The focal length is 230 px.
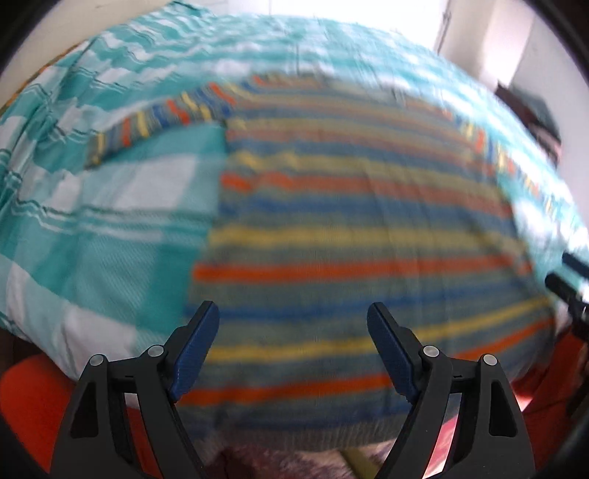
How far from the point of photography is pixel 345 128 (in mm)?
243

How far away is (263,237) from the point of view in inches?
6.31

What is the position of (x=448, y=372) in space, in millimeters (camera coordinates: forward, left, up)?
(55, -54, -45)

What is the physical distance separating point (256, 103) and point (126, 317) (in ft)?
0.971

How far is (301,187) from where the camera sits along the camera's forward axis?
7.28 inches

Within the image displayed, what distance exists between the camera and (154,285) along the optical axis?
13.7 centimetres

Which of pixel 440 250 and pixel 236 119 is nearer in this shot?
pixel 440 250

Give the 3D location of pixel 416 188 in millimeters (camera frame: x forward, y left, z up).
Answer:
(197, -124, 55)

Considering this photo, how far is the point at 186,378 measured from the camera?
0.217 ft

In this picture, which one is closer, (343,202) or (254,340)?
(254,340)

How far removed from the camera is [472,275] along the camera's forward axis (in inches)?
5.92

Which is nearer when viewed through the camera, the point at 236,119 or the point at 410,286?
the point at 410,286

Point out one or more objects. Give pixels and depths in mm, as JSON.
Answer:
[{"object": "striped sweater", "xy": [353, 236], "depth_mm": 165}, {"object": "teal-and-white bedspread", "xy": [110, 206], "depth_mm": 168}]

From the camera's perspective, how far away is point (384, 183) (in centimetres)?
19.5

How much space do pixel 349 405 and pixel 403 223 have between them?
0.143 meters

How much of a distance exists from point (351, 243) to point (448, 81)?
29.00 inches

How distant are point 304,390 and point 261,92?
372mm

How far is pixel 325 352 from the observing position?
4.90 inches
